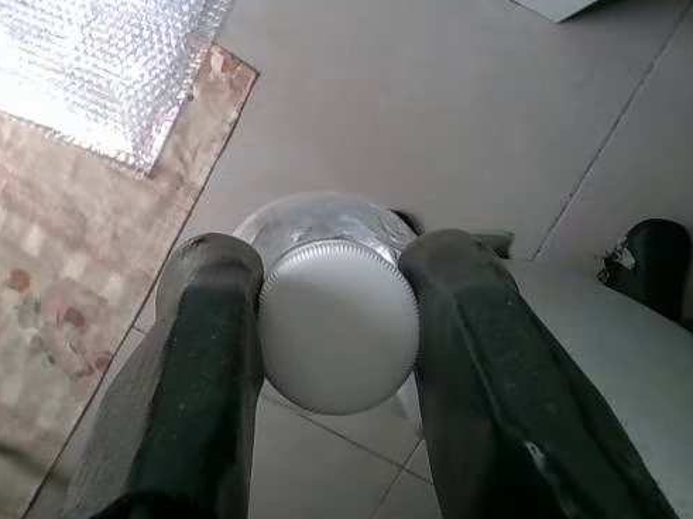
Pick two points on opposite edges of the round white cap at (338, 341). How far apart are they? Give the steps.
True span ≈ 2.8 cm
Endpoints: (338, 240), (338, 413)
Span in pixels = 413 − 240 = 173 px
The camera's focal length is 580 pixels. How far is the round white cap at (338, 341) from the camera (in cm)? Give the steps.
Depth = focal length × true span / span in pixels = 580 × 2.8 / 173 = 9.4 cm
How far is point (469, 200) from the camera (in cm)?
60.7
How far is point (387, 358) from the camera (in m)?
0.089
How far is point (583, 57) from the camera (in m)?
0.577
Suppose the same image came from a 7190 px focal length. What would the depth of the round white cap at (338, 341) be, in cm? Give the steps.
Depth = focal length × true span / span in pixels = 7190 × 2.8 / 173 = 116.4 cm
